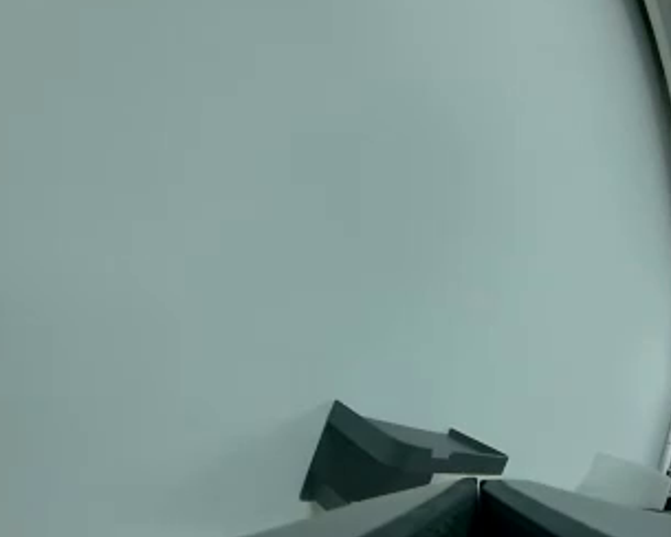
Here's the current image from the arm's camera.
nearer to lens (the holder @ x=388, y=454 / the spot at x=480, y=296) = holder @ x=388, y=454
the spot at x=355, y=469–the holder @ x=388, y=454 distance (centimetres) = 6
measured depth of the spot at x=194, y=247 (centimetres) = 23
